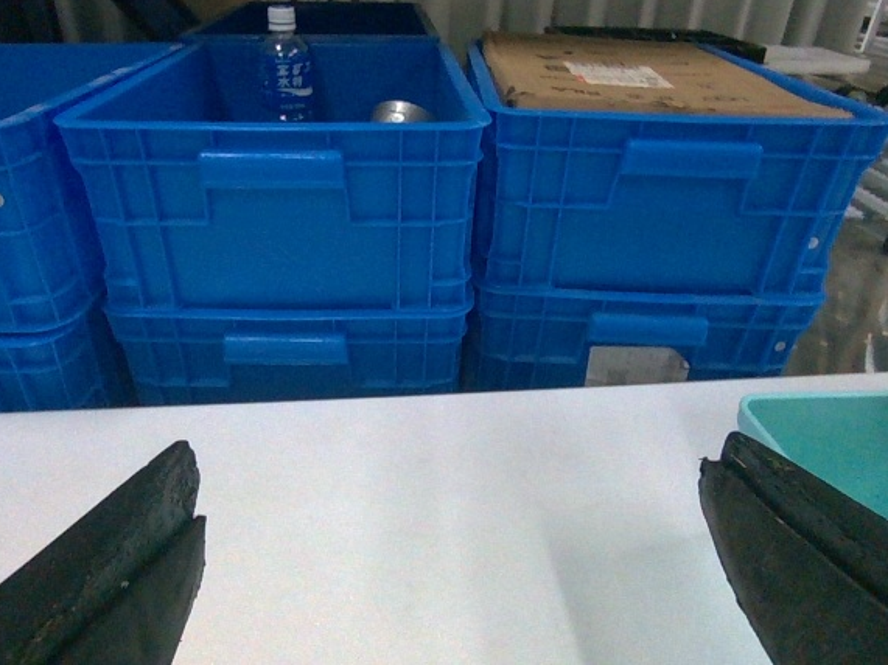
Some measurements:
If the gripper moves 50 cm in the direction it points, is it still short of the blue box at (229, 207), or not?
No
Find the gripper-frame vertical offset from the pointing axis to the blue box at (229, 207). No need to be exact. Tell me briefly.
It's 11 cm down in the gripper's frame.
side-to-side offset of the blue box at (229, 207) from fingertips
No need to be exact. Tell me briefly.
14 cm left, roughly.
